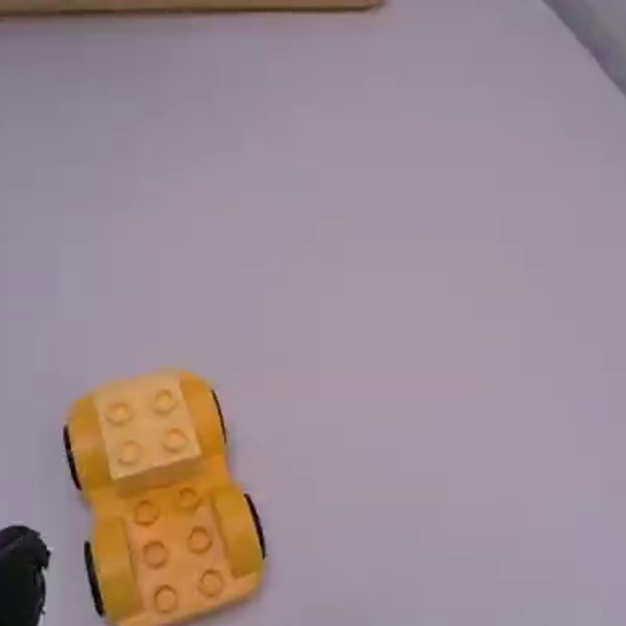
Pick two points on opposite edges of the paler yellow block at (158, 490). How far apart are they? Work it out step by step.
True size: about 8.9 cm
Edges: (131, 379), (190, 617)
Size in the image = sqrt((190 - 131)^2 + (617 - 379)^2) = 245 px
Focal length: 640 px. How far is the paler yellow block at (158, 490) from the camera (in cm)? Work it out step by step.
Depth = focal length * true size / size in the image = 640 * 8.9 / 245 = 23.2 cm
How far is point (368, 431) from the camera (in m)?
0.292
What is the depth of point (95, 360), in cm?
28.6
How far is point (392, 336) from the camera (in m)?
0.324
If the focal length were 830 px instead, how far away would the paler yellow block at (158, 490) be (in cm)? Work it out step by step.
Depth = focal length * true size / size in the image = 830 * 8.9 / 245 = 30.2 cm
